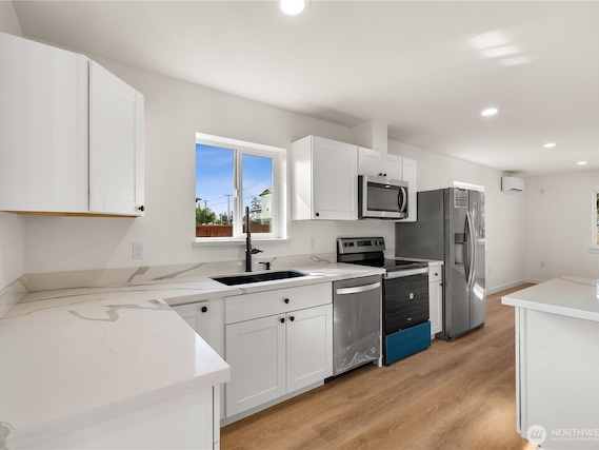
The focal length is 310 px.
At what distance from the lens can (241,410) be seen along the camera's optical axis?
1922mm

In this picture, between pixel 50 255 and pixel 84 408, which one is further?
pixel 50 255

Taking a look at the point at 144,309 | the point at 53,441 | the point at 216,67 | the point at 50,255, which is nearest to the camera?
the point at 53,441

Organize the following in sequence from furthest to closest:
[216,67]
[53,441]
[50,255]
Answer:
1. [216,67]
2. [50,255]
3. [53,441]

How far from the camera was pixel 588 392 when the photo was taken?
5.07 feet

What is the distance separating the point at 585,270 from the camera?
612cm

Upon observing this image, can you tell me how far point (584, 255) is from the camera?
20.1 ft

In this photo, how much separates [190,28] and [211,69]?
42cm

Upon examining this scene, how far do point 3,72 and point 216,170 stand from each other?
1.48 m

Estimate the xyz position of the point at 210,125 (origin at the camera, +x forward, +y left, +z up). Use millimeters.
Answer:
(2429, 721, 792)

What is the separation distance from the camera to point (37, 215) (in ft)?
5.67

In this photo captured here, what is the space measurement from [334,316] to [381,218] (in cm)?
126

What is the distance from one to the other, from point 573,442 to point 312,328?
148cm

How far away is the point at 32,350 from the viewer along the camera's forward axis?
2.99ft

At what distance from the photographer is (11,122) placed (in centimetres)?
125

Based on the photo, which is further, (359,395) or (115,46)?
(359,395)

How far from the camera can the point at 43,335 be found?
1036 millimetres

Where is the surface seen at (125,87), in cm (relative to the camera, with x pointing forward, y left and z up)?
(167, 97, 76)

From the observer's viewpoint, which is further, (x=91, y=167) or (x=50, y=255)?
(x=50, y=255)

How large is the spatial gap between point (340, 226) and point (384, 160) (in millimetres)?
836

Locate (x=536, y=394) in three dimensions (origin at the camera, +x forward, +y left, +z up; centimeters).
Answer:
(172, -127, -91)

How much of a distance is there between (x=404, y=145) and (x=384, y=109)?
130 centimetres

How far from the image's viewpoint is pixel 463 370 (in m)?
2.76
